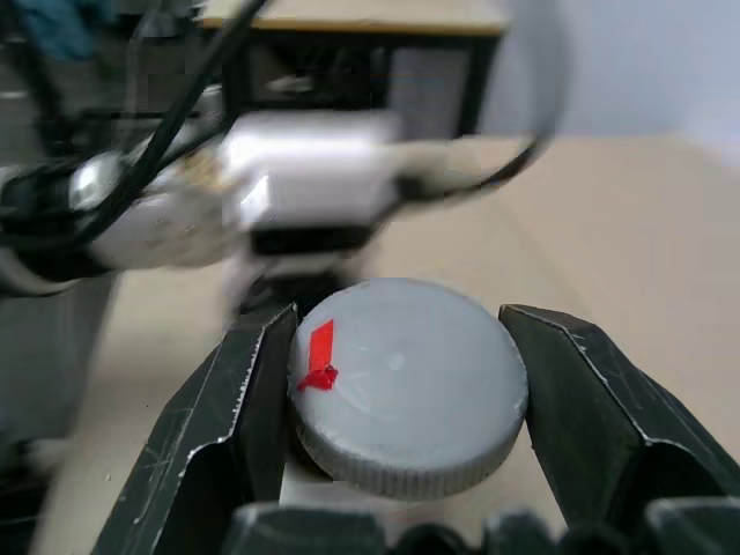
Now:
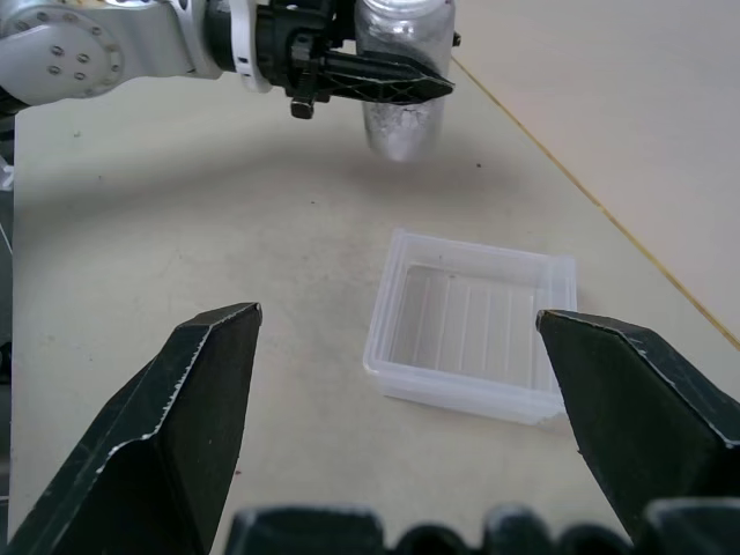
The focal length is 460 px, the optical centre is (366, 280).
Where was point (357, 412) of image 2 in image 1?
out of view
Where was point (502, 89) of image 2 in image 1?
hidden
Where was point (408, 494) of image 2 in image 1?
out of view
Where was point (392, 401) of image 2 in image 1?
out of view
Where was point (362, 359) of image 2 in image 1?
out of view
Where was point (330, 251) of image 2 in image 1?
out of view
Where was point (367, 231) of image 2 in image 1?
out of view
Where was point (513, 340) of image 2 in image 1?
out of view
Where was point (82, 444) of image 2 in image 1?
on the gripper
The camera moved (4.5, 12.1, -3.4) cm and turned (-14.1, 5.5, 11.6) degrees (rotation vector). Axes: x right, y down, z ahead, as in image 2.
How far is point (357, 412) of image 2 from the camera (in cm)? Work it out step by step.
Same point in image 1: out of view, so can't triangulate
Depth by eye ≈ 23.2 cm
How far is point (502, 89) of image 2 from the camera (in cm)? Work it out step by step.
Same point in image 1: hidden, so can't triangulate
Depth by eye ≈ 39.9 cm
